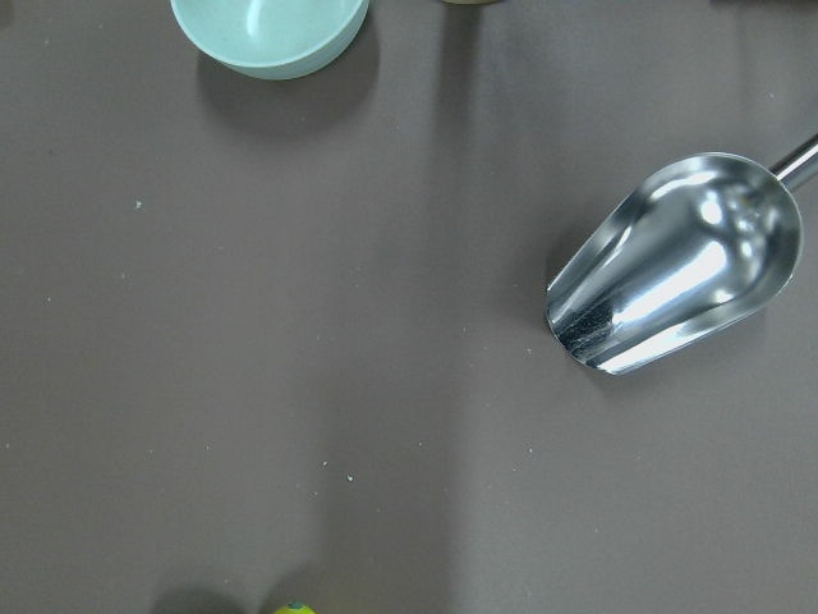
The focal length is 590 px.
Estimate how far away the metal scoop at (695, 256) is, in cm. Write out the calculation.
Real size ≈ 9.8 cm
Endpoints: (656, 172), (727, 325)
Size in pixels = √((727 - 656)² + (325 - 172)²) = 169 px
Distance from the camera = focal length × real size / size in pixels = 590 × 9.8 / 169 = 34.2 cm
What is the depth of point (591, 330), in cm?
36.3
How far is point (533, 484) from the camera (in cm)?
37.3
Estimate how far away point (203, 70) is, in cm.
43.5
